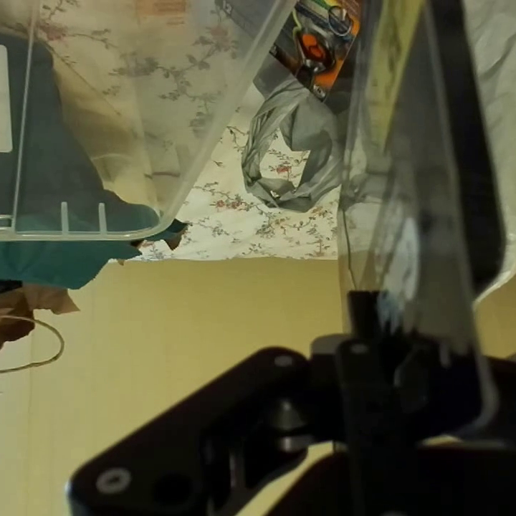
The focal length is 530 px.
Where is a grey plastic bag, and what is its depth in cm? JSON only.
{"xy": [292, 112], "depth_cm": 53.9}
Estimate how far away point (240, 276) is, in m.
1.272
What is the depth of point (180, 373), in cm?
116.9
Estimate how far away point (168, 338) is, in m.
1.189
